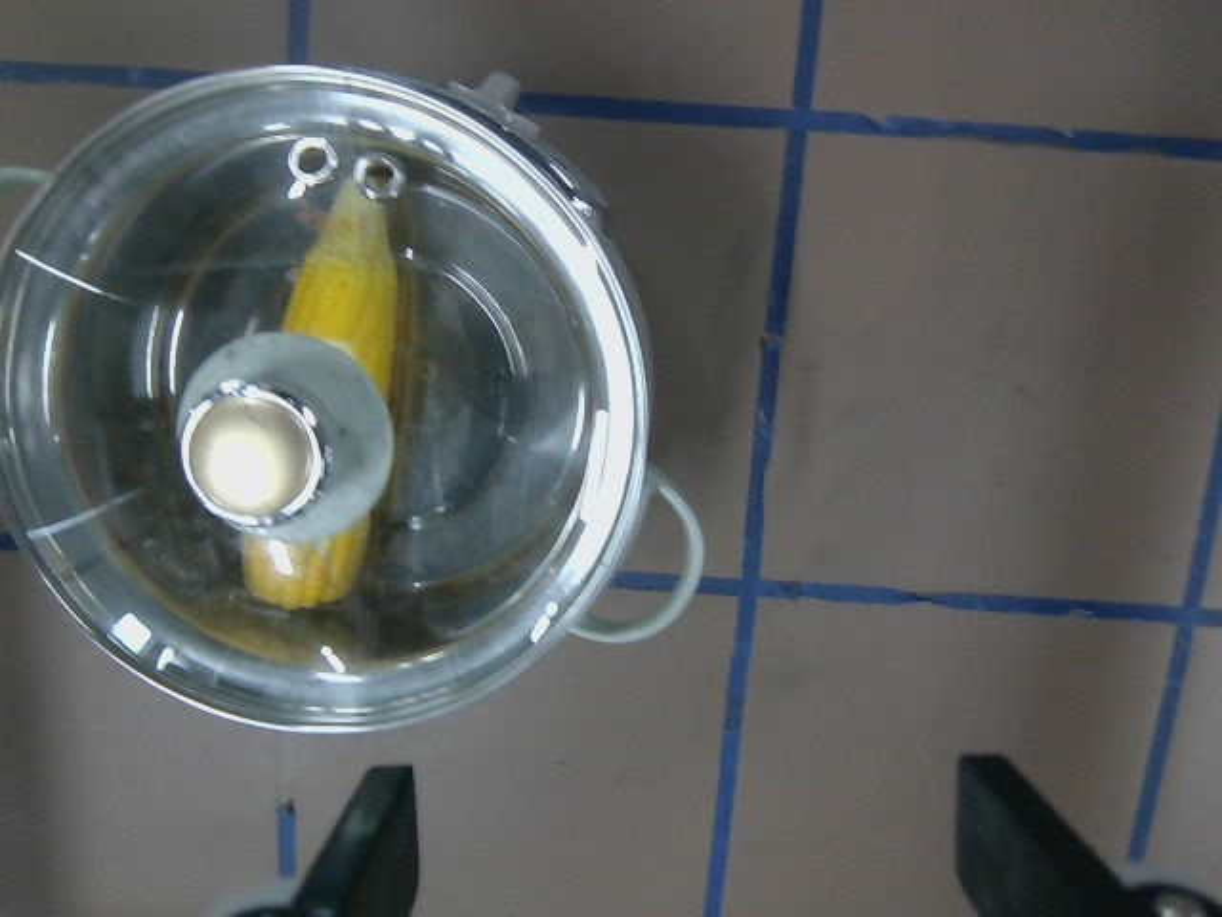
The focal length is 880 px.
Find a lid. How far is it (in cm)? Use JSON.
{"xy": [476, 381], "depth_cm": 41.5}
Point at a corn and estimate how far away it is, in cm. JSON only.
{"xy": [342, 285], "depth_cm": 36.3}
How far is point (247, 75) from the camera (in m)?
0.305
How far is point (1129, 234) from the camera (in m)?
0.438
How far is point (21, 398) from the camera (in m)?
0.324
